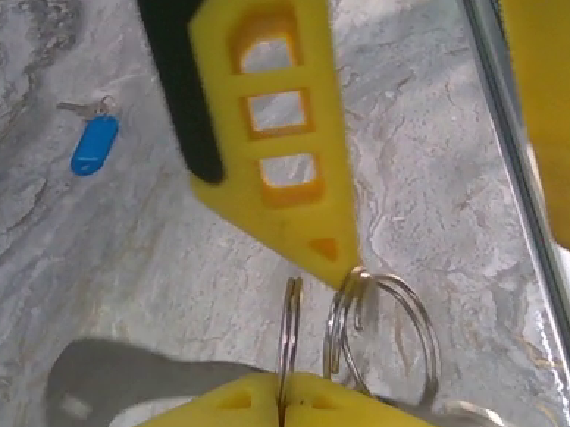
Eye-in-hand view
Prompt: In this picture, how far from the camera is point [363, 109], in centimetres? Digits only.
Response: 34.5

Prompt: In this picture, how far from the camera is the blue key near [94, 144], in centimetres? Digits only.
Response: 36.1

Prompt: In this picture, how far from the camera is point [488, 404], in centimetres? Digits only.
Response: 23.6

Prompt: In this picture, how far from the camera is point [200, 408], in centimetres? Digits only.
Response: 7.9

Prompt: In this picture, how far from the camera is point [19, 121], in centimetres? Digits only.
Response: 39.3

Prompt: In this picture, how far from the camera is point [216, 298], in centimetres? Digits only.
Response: 28.6

